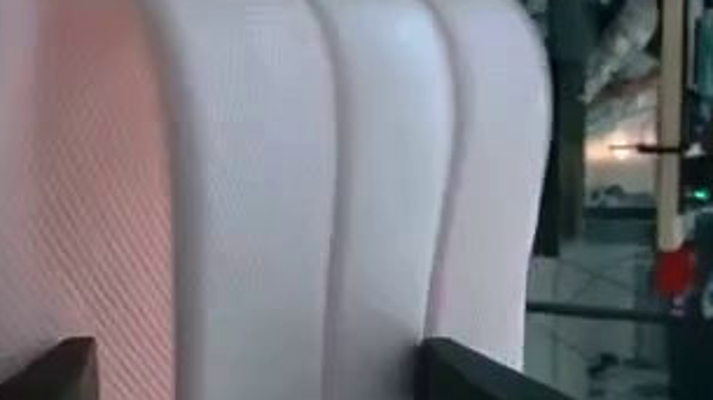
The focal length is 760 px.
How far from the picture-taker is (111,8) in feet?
0.28

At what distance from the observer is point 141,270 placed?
3.65 inches

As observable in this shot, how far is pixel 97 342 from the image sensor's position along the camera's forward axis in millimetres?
92

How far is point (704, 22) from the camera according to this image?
2.69m

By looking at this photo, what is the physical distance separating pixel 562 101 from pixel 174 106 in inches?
97.56

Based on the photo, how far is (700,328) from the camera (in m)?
2.80

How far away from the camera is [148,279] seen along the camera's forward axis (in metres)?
0.09

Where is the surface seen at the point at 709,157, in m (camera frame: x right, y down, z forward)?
(1.117, -0.131, 2.751)

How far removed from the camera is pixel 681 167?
2648mm

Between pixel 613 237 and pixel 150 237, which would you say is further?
pixel 613 237

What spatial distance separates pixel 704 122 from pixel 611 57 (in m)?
0.36

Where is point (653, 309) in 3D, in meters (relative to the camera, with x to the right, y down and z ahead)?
(1.056, 0.407, 3.030)

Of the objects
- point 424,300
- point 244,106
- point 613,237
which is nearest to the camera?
point 244,106

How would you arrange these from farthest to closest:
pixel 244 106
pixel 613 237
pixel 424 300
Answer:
pixel 613 237, pixel 424 300, pixel 244 106

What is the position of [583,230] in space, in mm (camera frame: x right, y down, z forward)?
(711, 102, 2657)

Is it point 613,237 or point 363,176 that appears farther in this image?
point 613,237

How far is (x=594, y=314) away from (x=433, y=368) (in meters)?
3.05

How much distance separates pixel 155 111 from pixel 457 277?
0.06 metres

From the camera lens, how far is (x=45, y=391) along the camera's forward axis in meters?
0.08

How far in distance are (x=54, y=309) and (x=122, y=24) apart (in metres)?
0.04

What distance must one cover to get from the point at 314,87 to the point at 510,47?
0.136 feet

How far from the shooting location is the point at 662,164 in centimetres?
261.9
